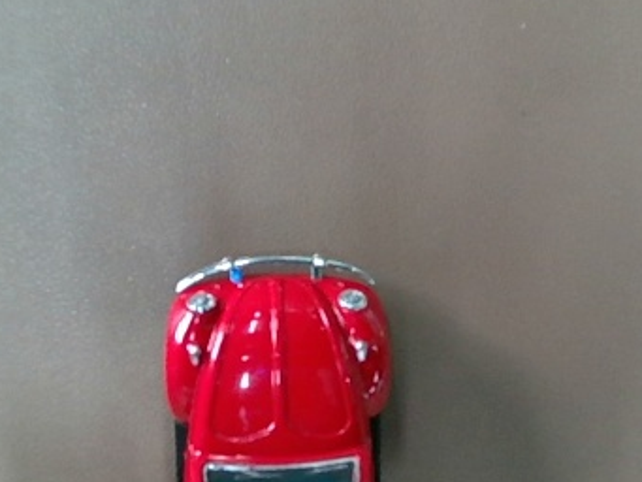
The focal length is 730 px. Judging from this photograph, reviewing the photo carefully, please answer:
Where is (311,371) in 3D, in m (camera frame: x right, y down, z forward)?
(-0.002, 0.023, 0.130)

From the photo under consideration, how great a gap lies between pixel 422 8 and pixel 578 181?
0.173ft

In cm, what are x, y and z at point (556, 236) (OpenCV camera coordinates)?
(5.4, -0.1, 16.7)

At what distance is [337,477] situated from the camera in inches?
5.00

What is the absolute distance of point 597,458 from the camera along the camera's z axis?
0.173 metres

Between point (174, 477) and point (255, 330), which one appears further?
point (174, 477)

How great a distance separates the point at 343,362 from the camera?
0.132 metres

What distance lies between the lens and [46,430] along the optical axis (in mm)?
160

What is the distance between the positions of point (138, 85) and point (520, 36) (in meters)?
0.084

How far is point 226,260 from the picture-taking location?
0.522ft

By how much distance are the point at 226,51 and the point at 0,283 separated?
6.9cm

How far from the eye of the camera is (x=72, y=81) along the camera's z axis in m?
0.155

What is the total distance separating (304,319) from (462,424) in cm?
5.9

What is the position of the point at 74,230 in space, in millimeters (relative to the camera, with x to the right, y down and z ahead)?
(-53, -2, 157)

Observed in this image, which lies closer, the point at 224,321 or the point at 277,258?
the point at 224,321

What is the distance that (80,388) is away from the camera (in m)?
0.160

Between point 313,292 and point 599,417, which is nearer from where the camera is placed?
point 313,292

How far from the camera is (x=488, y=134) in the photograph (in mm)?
163

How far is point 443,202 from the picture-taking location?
0.164 meters

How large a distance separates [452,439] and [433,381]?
0.049ft

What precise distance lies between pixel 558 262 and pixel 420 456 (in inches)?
2.17
